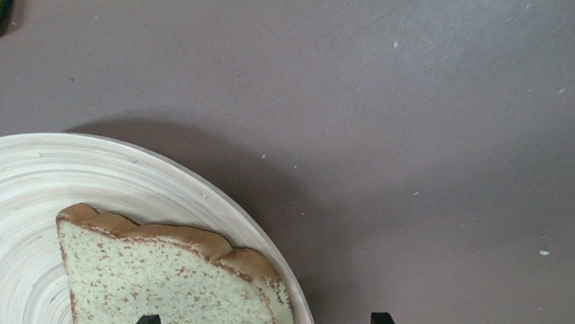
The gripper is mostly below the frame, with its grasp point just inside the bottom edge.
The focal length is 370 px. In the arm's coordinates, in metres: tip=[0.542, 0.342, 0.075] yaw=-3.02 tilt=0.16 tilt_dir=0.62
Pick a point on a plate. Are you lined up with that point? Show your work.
Plate: at (41, 172)
Spot straight below the gripper: (275, 298)
Offset right in the picture ≈ -0.134 m
Offset up in the picture ≈ 0.061 m
Picture right, in the arm's axes = (cos(yaw), sin(yaw)) = (cos(-3.02), sin(-3.02)) = (-0.993, -0.121)
Picture up, in the arm's axes = (-sin(yaw), cos(yaw)) = (0.121, -0.993)
Move = offset right × picture right + offset up × picture up = -0.134 × (-0.993, -0.121) + 0.061 × (0.121, -0.993) = (0.140, -0.044) m
Target = tip + move = (0.542, 0.342) + (0.140, -0.044) = (0.682, 0.298) m
Length of the move = √(0.140² + (-0.044)²) = 0.147 m
Lined up (within 0.02 m)? 0.147 ≥ 0.02, so no
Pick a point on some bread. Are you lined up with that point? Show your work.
Bread: at (217, 296)
Spot straight below the gripper: (275, 298)
Offset right in the picture ≈ -0.031 m
Offset up in the picture ≈ -0.002 m
Picture right, in the arm's axes = (cos(yaw), sin(yaw)) = (cos(-3.02), sin(-3.02)) = (-0.993, -0.121)
Picture up, in the arm's axes = (-sin(yaw), cos(yaw)) = (0.121, -0.993)
Move = offset right × picture right + offset up × picture up = -0.031 × (-0.993, -0.121) + (-0.002) × (0.121, -0.993) = (0.031, 0.006) m
Target = tip + move = (0.542, 0.342) + (0.031, 0.006) = (0.573, 0.348) m
Length of the move = √(0.031² + 0.006²) = 0.032 m
Lined up (within 0.02 m)? 0.032 ≥ 0.02, so no
